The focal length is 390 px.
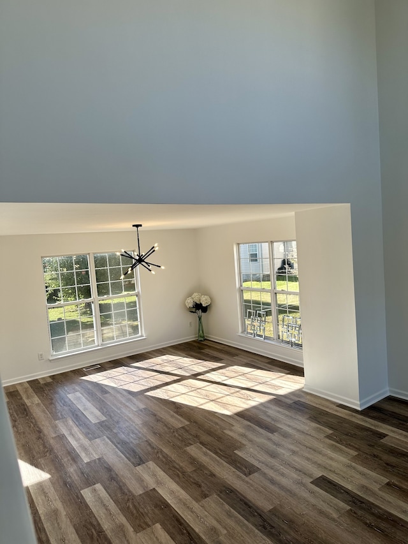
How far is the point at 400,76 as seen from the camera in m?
4.36

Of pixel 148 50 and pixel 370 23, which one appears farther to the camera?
pixel 370 23

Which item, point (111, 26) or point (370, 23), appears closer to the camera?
point (111, 26)

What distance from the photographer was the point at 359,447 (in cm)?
380

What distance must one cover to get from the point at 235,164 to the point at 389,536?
3009mm

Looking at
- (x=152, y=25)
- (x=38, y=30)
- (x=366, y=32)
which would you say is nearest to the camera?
(x=38, y=30)

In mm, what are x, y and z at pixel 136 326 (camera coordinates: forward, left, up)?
(7516, 1298, -1058)

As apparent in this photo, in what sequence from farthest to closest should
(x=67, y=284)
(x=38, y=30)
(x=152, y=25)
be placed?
(x=67, y=284) > (x=152, y=25) > (x=38, y=30)

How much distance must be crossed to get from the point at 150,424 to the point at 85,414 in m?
0.97

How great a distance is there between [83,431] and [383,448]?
324cm

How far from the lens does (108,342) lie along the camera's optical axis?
7.16 metres

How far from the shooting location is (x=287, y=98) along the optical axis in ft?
12.1

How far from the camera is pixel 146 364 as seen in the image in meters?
6.72

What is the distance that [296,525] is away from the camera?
9.36ft

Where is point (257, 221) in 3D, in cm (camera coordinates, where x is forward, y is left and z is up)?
(645, -89, 83)

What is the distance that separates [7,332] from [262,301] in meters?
4.14

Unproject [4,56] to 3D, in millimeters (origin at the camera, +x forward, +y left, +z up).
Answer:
(2352, 1207, 1302)

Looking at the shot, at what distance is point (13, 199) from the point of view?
2365 mm

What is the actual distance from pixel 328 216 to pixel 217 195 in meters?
1.88

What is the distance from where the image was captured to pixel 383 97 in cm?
454

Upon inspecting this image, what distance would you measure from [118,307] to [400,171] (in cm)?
509

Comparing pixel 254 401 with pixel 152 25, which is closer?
pixel 152 25

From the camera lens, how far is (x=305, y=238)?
15.8 ft
